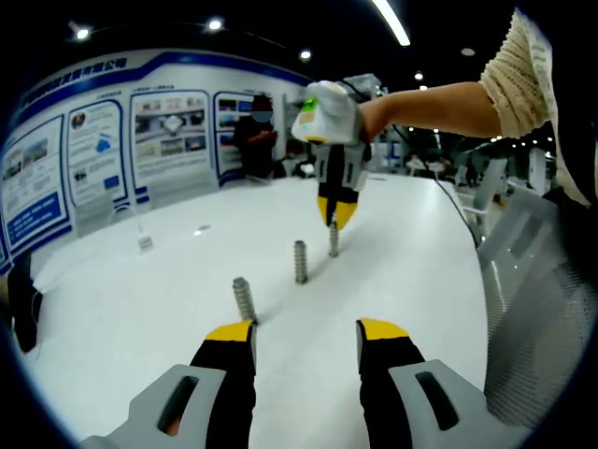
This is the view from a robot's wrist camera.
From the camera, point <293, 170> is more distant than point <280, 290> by 1.292m.
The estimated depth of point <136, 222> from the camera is 0.602m.
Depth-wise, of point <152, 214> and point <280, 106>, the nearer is point <152, 214>.
